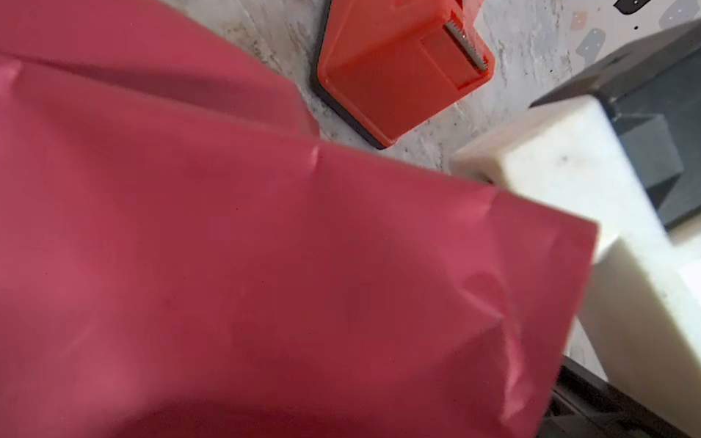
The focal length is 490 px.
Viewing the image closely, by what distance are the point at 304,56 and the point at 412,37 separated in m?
0.06

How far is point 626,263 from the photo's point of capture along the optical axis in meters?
0.11

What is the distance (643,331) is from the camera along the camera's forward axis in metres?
0.12

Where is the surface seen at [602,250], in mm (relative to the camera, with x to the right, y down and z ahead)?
(48, 7, 110)

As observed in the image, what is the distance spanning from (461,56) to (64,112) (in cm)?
20.4

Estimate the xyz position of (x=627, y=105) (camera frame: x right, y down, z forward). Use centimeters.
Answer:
(4.9, -1.8, 10.9)

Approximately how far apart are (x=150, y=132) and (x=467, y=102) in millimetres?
349

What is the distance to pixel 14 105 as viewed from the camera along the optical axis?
2.34 inches

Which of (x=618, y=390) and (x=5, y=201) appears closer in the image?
(x=5, y=201)

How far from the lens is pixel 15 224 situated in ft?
0.19

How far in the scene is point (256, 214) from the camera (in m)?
0.07

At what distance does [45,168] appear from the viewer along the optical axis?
0.06 meters

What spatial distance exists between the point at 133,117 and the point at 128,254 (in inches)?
0.68

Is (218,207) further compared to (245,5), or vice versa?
(245,5)

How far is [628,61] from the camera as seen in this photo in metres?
0.12

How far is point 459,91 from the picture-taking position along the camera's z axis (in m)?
0.25

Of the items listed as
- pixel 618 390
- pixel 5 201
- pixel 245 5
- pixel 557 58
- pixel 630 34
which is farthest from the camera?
pixel 630 34

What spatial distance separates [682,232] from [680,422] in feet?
0.15

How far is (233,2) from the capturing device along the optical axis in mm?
229

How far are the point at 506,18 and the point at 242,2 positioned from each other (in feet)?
0.98

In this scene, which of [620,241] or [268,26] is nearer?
[620,241]

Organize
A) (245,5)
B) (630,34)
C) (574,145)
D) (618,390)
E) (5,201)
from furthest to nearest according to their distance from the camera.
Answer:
(630,34) > (245,5) > (618,390) > (574,145) > (5,201)

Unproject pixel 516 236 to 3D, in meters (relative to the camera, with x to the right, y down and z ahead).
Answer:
(0.024, 0.003, 0.083)
